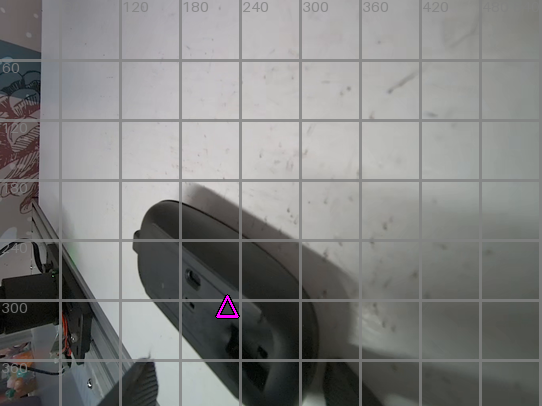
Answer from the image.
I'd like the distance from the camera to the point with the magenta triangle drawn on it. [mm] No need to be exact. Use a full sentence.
The distance from the camera to the point with the magenta triangle drawn on it is 99 mm.
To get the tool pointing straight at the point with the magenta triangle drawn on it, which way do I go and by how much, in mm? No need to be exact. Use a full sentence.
The lateral and vertical move bringing the gripper in line with the point with the magenta triangle drawn on it is 6 mm to the left and 17 mm up.
